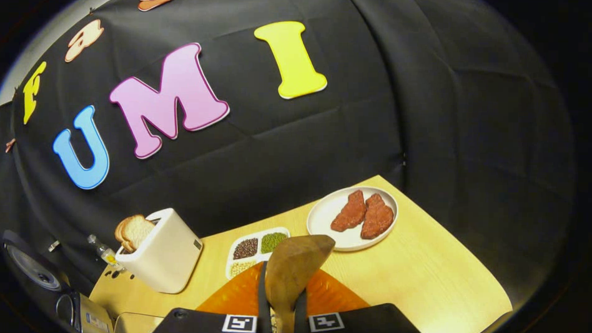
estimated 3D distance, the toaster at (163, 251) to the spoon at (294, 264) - 41 cm
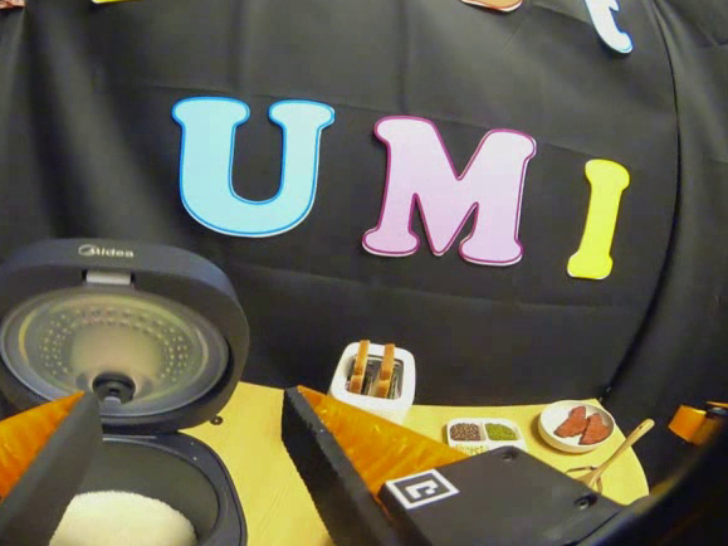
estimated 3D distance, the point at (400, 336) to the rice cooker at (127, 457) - 61 cm
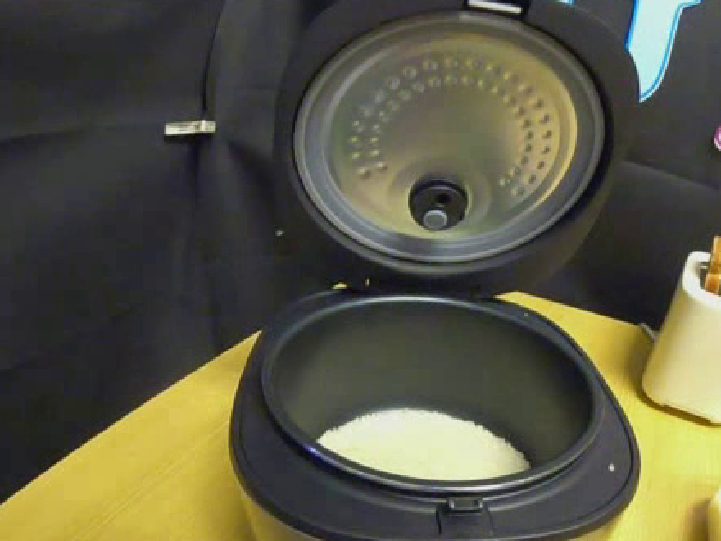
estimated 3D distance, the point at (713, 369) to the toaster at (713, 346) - 3 cm
